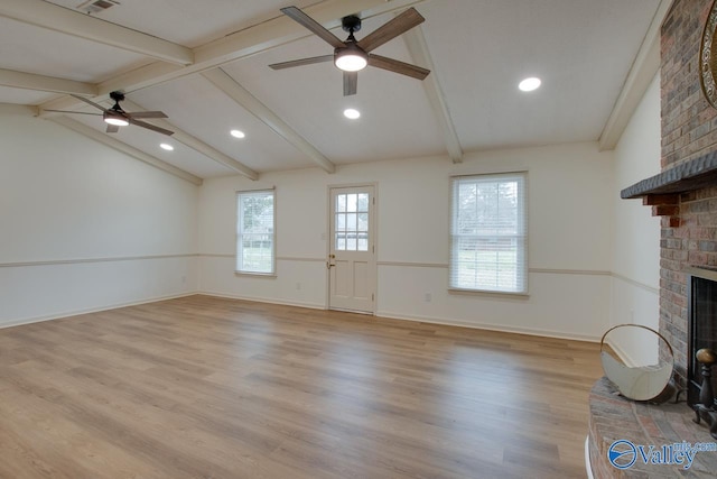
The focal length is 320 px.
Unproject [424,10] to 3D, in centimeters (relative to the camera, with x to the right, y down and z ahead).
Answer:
(49, -172, 244)

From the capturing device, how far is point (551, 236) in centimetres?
419

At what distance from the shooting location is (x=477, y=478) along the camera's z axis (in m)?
1.72

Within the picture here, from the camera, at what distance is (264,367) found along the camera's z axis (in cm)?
316

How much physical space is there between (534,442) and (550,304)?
261 cm

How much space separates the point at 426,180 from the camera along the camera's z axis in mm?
4887

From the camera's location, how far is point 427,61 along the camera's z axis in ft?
9.45

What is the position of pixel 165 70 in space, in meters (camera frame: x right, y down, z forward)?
(-1.99, -1.74, 3.35)

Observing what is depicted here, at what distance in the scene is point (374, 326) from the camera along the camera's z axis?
15.2 ft

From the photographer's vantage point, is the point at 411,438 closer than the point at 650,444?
No

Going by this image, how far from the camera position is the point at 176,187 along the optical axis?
6676 mm

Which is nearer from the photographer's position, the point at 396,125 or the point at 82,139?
the point at 396,125

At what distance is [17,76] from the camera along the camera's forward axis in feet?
11.4

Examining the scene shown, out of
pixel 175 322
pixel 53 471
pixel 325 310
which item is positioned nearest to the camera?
pixel 53 471

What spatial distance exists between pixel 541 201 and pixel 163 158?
6.46m

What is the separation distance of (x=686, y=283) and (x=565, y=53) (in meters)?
1.98

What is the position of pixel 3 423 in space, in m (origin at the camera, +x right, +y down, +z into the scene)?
(-2.38, 1.23, 2.18)

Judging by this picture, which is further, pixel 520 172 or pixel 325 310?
pixel 325 310

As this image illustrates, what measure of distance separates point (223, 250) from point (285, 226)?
1.72 metres

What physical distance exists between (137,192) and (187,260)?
1.69 m

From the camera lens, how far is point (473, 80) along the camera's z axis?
10.2 ft

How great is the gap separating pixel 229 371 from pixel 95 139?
4.82 meters

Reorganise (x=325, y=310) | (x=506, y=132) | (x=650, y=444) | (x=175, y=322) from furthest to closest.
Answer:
(x=325, y=310), (x=175, y=322), (x=506, y=132), (x=650, y=444)
